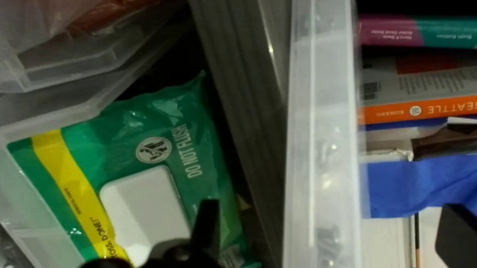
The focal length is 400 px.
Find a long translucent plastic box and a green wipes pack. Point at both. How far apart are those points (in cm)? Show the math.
Long translucent plastic box: at (322, 138), depth ≈ 14.0 cm
Green wipes pack: at (149, 154), depth ≈ 33.6 cm
Difference in the image plane ≈ 11.4 cm
Depth difference = 33.6 − 14.0 = 19.6 cm
Distance = √(difference in the image plane² + depth difference²) = √(11.4² + 19.6²) = 22.7 cm
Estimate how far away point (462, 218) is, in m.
0.144
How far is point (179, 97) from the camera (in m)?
0.324
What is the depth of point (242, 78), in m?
0.151
